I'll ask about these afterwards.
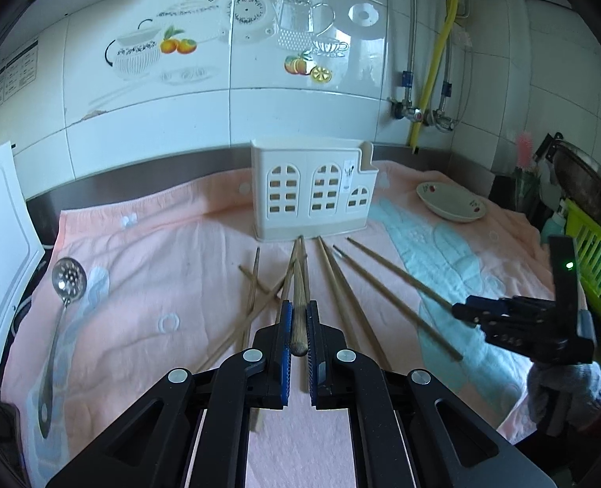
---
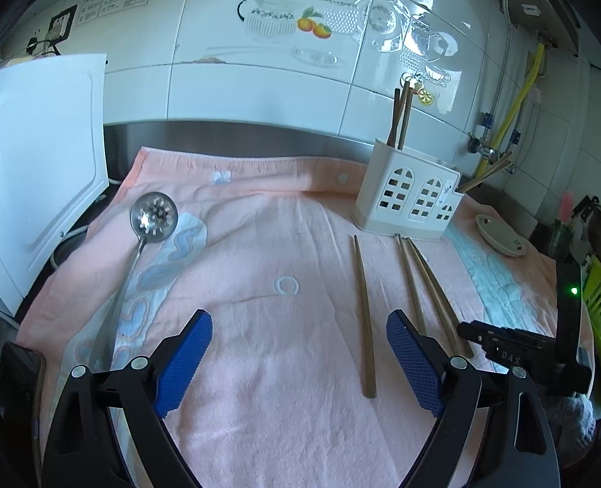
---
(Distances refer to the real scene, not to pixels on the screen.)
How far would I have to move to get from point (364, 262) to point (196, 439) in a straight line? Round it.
approx. 11 in
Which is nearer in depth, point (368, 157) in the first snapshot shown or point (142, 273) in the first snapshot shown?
point (142, 273) in the first snapshot shown
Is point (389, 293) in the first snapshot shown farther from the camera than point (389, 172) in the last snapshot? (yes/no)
no
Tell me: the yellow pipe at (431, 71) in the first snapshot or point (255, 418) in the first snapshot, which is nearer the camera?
point (255, 418) in the first snapshot
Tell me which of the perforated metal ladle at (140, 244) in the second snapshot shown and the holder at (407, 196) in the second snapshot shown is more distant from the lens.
the holder
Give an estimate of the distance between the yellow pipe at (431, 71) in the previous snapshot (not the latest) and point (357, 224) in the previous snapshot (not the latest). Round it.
approx. 17 in
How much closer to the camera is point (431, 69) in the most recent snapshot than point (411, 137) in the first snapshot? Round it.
7 in
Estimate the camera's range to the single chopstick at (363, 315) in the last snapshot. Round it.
approx. 9 in
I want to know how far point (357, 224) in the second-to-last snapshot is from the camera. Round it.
approx. 16 in
